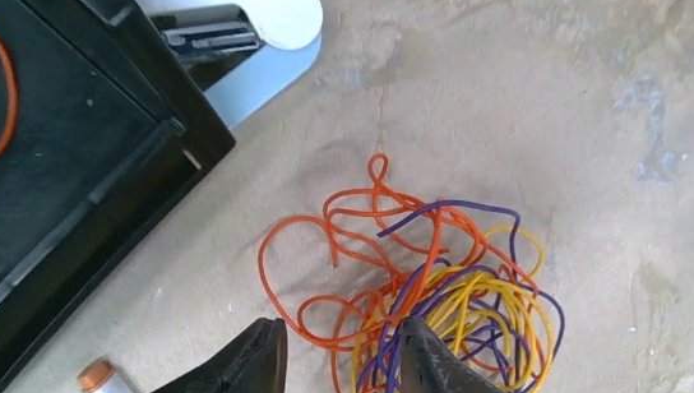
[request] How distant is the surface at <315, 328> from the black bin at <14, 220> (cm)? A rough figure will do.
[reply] I'd say 12 cm.
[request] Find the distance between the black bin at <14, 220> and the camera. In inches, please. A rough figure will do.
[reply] I'd say 8 in.
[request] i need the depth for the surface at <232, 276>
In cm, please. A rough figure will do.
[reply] It's 22 cm away.
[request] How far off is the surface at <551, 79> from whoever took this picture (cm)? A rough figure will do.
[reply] 26 cm from the camera.
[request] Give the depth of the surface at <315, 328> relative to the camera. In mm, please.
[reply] Maybe 227 mm.
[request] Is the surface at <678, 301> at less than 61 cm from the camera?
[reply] Yes
